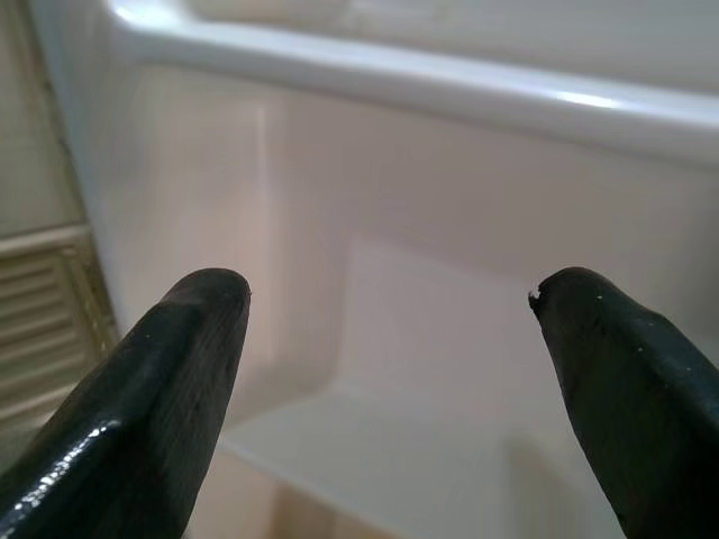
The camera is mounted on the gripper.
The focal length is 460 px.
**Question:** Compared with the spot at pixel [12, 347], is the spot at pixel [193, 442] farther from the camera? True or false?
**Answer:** False.

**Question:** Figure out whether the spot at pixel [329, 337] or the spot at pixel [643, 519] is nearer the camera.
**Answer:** The spot at pixel [643, 519].

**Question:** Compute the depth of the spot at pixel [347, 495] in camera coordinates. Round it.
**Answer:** Approx. 8 inches.

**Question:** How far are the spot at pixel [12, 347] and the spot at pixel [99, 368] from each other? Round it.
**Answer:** Approx. 20 inches.

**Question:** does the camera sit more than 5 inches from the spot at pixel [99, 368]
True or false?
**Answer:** False.

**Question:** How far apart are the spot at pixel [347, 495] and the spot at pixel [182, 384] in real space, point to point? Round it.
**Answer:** Approx. 7 inches.

